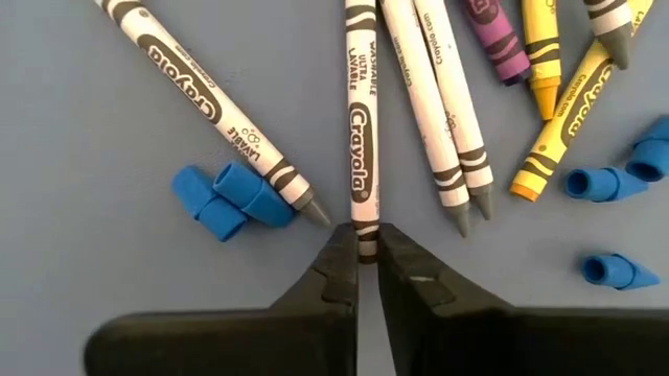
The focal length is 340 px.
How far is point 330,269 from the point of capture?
73 millimetres

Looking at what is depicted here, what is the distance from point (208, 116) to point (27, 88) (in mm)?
49

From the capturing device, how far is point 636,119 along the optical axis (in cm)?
11.2

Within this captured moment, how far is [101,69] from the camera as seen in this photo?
9.2cm

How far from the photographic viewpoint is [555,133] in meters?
0.104

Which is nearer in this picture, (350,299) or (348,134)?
(350,299)

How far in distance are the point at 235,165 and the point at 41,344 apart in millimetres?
82

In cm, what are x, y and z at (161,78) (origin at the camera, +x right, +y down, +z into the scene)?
(-4.8, -3.0, 9.4)

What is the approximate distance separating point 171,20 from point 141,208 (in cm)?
5.4

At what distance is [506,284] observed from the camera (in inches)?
4.56

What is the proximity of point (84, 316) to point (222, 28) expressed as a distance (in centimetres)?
9.5

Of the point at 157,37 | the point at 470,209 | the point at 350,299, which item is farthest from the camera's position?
the point at 470,209

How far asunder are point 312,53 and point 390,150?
3.7 cm

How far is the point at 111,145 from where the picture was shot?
0.314 ft

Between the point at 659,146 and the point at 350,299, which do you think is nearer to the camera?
the point at 350,299

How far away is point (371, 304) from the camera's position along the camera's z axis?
0.111 m

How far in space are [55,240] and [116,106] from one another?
0.143ft

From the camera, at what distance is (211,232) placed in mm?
96

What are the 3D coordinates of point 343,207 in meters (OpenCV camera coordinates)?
(0.003, 0.006, 0.106)

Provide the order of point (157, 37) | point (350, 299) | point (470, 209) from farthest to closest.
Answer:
point (470, 209) → point (157, 37) → point (350, 299)

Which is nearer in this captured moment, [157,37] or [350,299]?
[350,299]

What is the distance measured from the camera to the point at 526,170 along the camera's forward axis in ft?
0.349

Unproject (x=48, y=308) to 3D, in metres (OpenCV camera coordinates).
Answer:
(-0.085, 0.036, 0.101)
